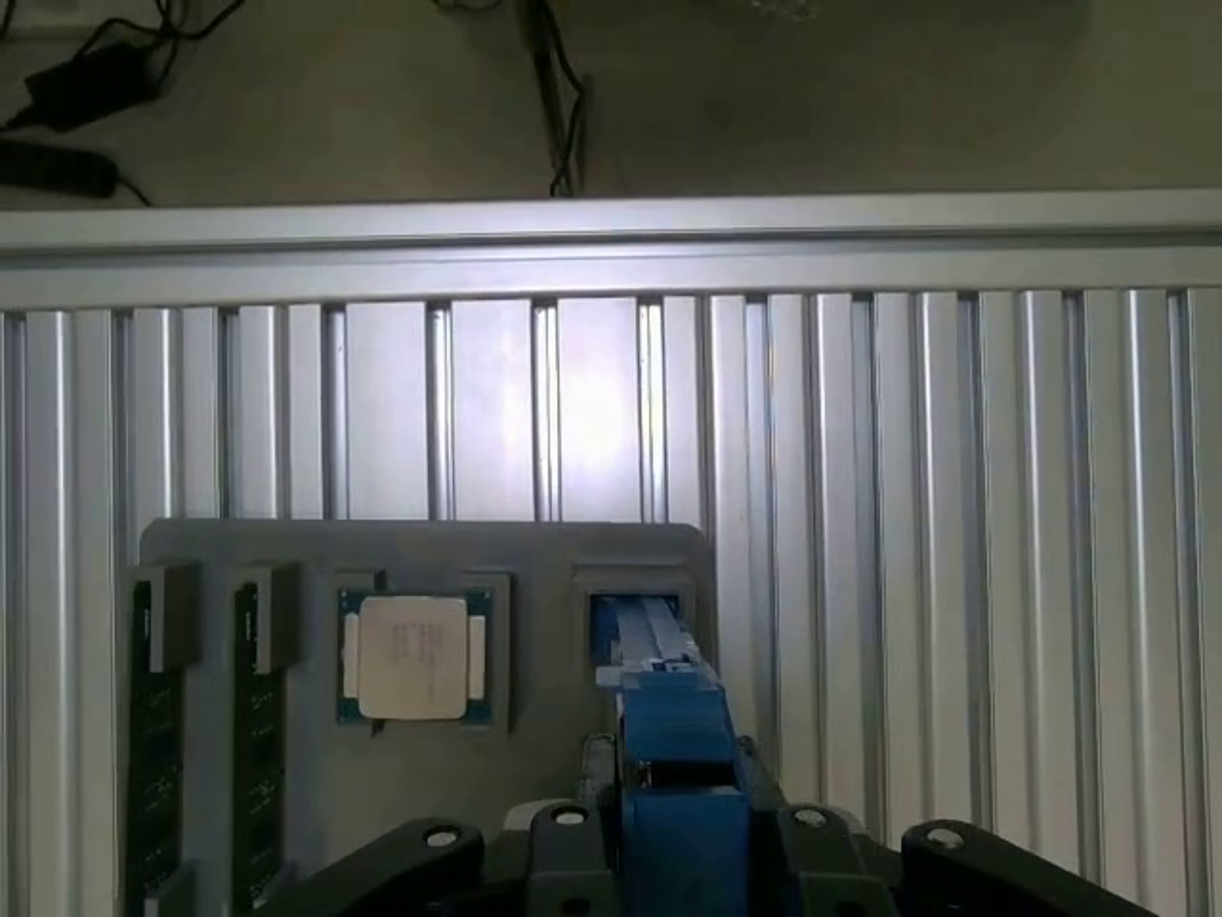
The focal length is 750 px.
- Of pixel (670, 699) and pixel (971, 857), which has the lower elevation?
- It's pixel (670, 699).
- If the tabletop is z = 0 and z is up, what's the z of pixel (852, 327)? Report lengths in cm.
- Its height is 0.0 centimetres.
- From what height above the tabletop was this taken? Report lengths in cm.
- It's 27.9 centimetres up.
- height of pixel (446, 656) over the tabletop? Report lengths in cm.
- Its height is 2.2 centimetres.
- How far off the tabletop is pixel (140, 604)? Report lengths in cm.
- It's 3.2 centimetres up.
